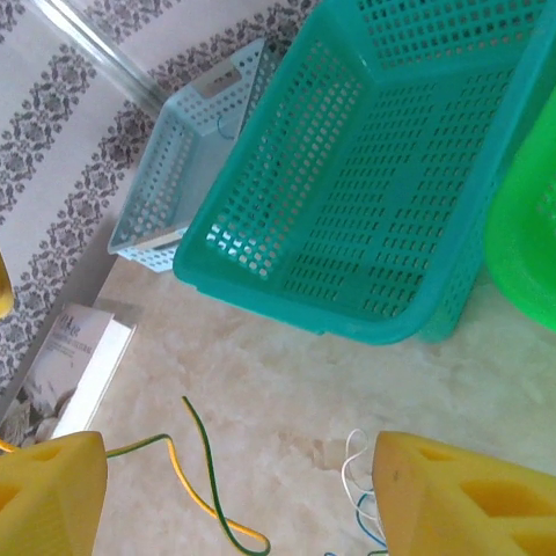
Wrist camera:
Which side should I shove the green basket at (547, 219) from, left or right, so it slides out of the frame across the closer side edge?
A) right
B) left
B)
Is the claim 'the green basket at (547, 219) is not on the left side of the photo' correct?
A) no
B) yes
B)
